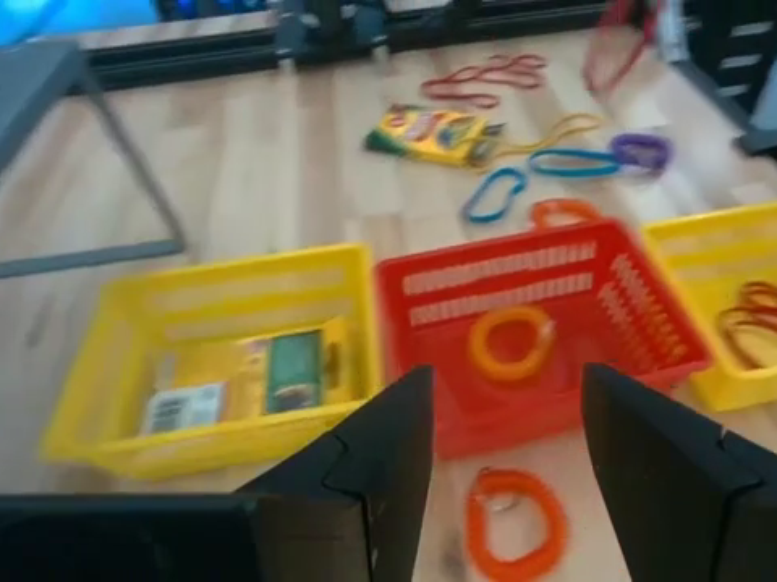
Find the depth of the yellow tray seen at (271, 293). (in centimeters)
31.7
gripper pushed 28 centimeters where it points... still short of the red tray seen at (572, 269)?
no
Measure the sideways offset of the red tray seen at (572, 269) from the jaws. (in centimeters) Count left as positive.
-5.6
Is the yellow tray seen at (271, 293) found on the right side of the jaws from the camera's view?
no
